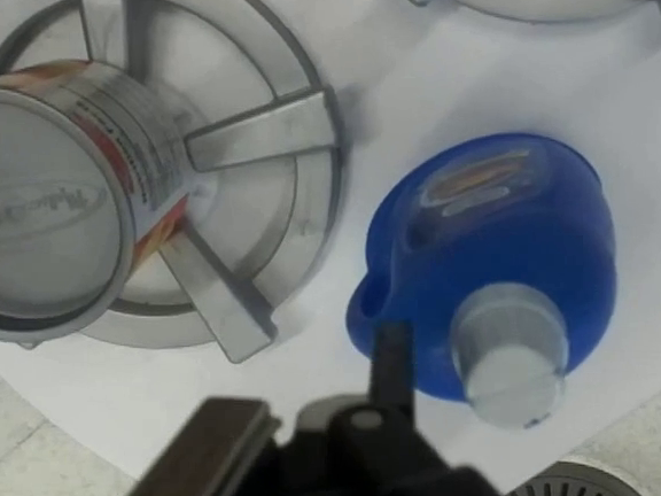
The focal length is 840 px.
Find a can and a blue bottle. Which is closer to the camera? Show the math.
Can: at (28, 170), depth ≈ 20.8 cm
Blue bottle: at (491, 242), depth ≈ 18.5 cm
Depths: 18.5 < 20.8
Closer to the camera: blue bottle
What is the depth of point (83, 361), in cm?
31.1
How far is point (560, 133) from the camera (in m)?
0.268
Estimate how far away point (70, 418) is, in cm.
32.1
